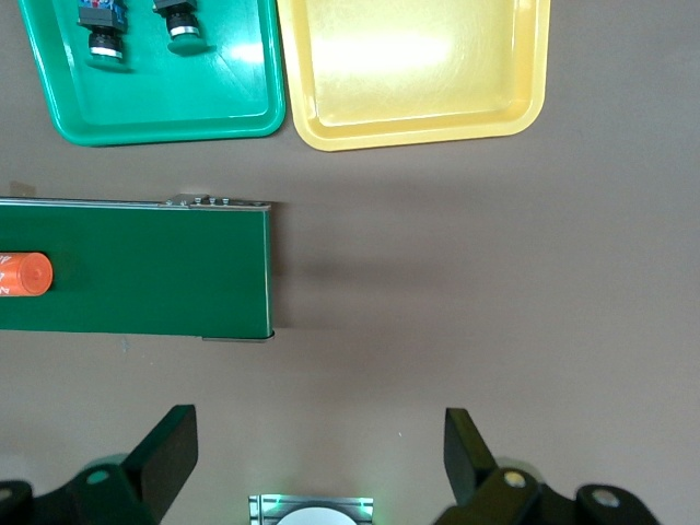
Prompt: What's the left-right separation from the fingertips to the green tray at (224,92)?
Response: left by 5.0 in

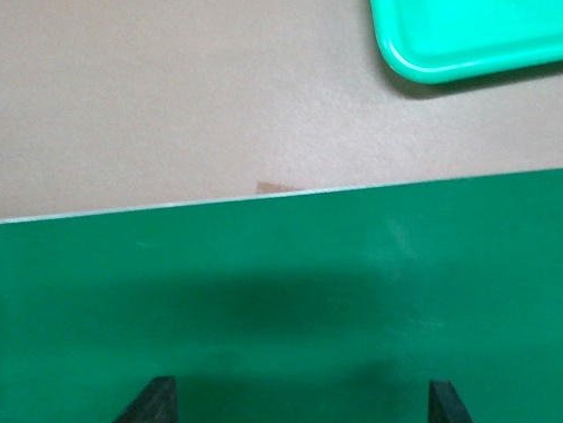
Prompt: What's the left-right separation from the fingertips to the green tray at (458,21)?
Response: right by 3.5 in

